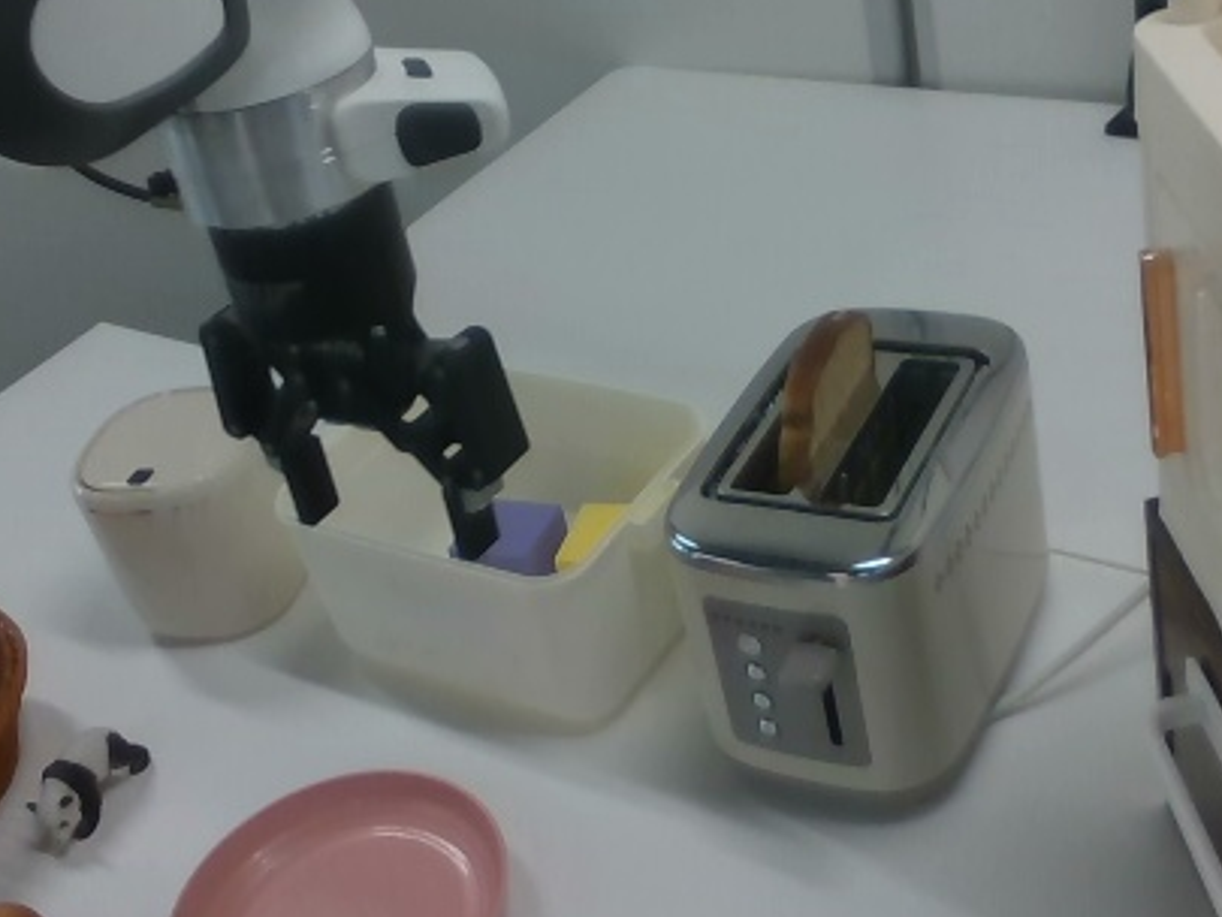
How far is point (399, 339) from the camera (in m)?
0.73
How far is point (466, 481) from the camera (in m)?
0.75
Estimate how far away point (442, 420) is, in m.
0.75
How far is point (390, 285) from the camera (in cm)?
72.0
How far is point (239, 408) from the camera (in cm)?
80.0
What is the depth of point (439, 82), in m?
0.69
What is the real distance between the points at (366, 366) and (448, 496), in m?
0.06
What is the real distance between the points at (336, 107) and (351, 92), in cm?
0.9
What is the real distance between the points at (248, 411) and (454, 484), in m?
0.11
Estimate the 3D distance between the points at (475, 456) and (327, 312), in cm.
8.2
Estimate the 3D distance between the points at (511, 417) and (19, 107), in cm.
24.0
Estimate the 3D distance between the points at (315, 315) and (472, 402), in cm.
7.0
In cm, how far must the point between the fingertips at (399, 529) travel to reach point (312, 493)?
4.6
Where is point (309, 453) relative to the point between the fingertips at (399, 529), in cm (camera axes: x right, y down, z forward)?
-4.1, -3.3, 1.0
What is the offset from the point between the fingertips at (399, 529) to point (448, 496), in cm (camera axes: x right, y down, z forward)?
2.4, -1.7, -5.0
